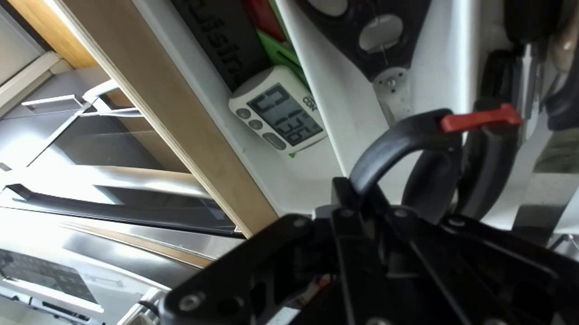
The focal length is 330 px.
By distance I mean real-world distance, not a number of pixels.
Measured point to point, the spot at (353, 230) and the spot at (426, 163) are 6 cm apart.
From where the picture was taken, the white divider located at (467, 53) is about 17 cm away.
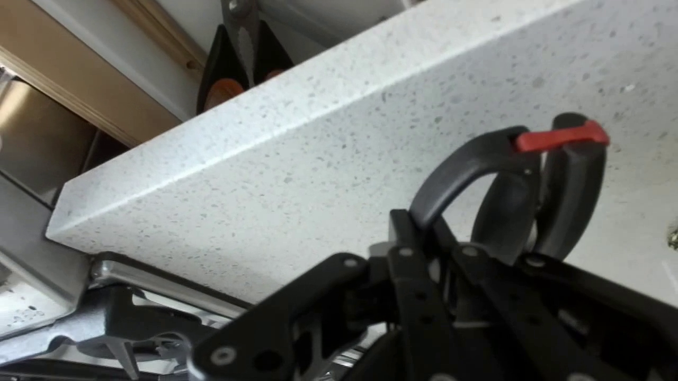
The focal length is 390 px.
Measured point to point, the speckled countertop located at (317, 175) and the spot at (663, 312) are 14 cm apart.
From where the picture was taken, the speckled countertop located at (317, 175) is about 19 cm away.
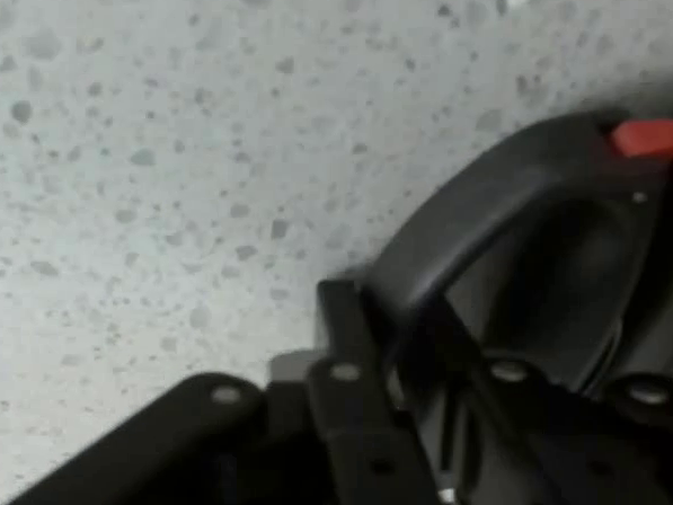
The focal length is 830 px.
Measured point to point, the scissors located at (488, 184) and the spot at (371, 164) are 2 cm apart.
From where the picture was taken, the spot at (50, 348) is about 16 cm away.
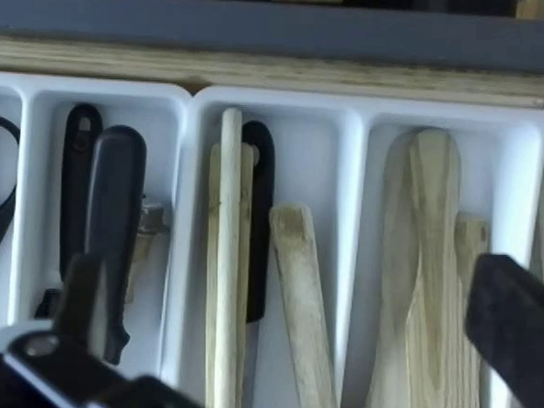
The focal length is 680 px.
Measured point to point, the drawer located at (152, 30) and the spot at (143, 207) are 10 cm apart.
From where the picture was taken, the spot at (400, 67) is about 36 cm away.
